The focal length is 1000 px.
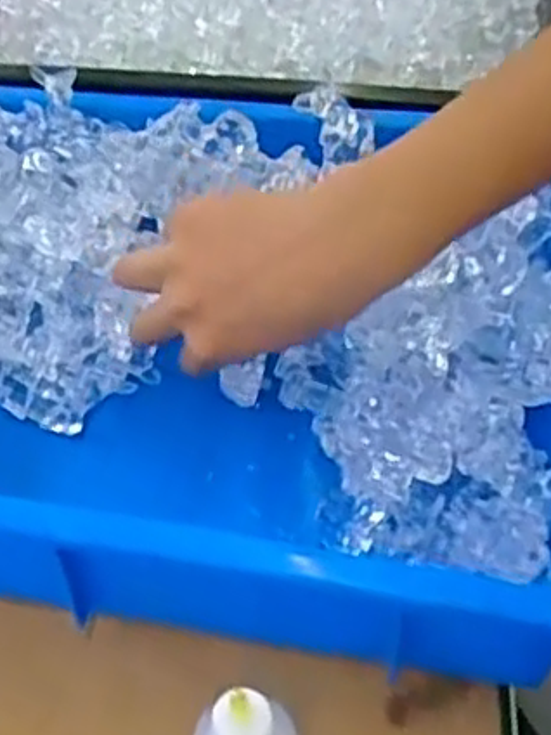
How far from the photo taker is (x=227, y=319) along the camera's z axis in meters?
0.42

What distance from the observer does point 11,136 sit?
1.782 ft

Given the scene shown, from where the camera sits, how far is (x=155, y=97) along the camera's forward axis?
1.748ft

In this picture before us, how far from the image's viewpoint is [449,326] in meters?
0.45

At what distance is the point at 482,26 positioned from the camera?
0.59m

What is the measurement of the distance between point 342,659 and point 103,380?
0.18 metres

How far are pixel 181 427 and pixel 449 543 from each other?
147 millimetres

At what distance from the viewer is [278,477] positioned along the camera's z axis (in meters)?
0.49

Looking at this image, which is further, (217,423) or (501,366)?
(217,423)

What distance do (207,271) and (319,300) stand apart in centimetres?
4.8

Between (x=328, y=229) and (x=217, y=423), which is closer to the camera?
(x=328, y=229)

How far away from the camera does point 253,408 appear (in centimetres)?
50.7

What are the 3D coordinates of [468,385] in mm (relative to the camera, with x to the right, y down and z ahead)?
(85, 7, 454)

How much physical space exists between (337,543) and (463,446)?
0.225 feet

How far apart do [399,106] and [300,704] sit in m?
0.30

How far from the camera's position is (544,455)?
464 mm

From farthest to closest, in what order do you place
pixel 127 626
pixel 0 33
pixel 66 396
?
1. pixel 0 33
2. pixel 66 396
3. pixel 127 626

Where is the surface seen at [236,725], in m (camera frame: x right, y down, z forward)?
(-0.013, 0.110, 0.327)

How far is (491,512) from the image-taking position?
0.43 m

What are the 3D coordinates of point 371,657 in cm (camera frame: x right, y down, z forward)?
(3.9, 11.8, 43.3)

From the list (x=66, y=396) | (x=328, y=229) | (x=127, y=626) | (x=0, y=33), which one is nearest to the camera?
(x=328, y=229)

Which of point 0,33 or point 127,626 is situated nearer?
point 127,626

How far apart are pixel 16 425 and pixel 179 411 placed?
82mm
